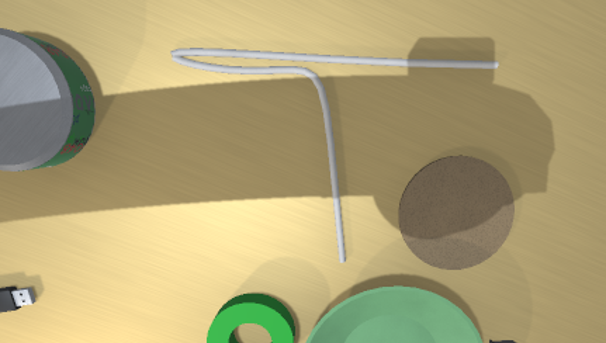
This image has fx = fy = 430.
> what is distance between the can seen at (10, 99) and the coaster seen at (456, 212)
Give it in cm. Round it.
30cm
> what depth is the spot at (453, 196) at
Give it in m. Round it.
About 0.30m.
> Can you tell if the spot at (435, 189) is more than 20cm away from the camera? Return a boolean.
true
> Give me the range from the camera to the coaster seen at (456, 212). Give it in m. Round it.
It's 0.30m away.
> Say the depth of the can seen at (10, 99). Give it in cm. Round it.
I'd estimate 28cm.
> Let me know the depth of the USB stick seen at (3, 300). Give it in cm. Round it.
It's about 32cm away.
